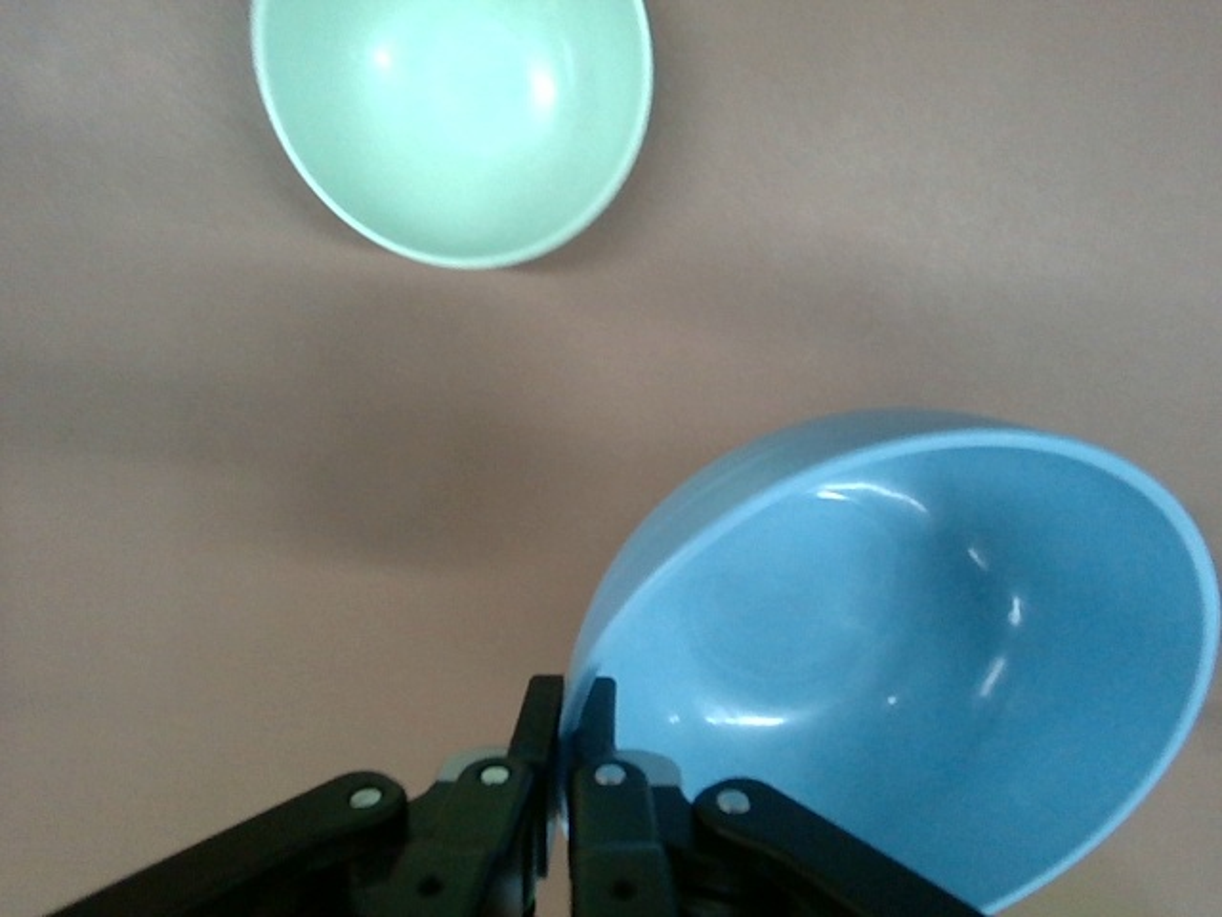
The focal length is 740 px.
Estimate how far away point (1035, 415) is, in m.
0.40
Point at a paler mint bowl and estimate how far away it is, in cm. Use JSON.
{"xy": [455, 113], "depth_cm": 30.0}
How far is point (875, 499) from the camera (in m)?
0.19
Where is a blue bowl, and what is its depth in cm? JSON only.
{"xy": [917, 652], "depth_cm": 19.9}
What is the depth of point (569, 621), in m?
0.40
